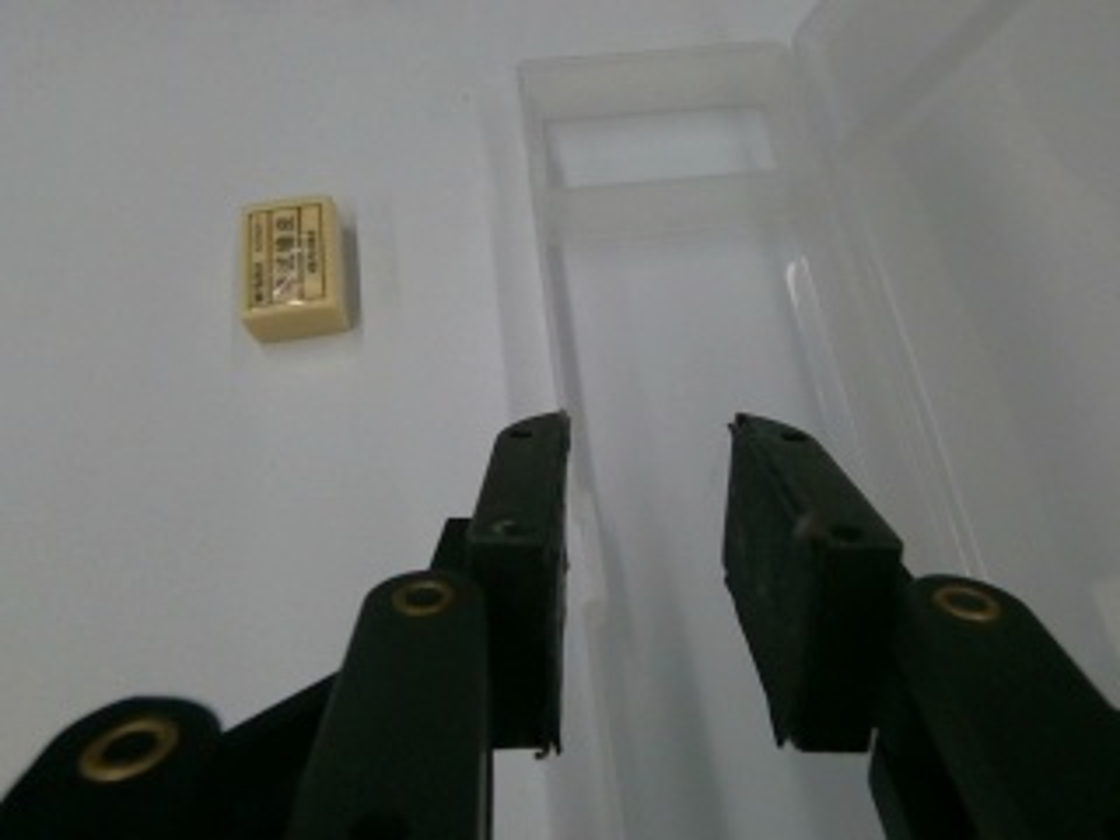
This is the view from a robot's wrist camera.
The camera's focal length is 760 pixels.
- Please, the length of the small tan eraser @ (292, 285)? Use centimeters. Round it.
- The overall length of the small tan eraser @ (292, 285) works out to 3 cm.
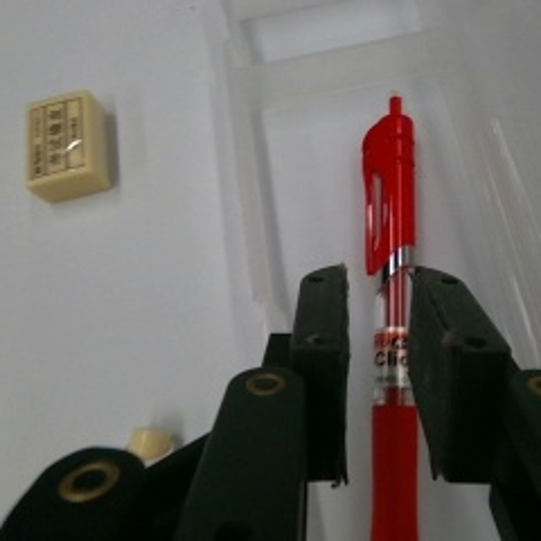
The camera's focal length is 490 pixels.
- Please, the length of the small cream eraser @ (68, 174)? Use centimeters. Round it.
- The overall length of the small cream eraser @ (68, 174) works out to 3 cm.
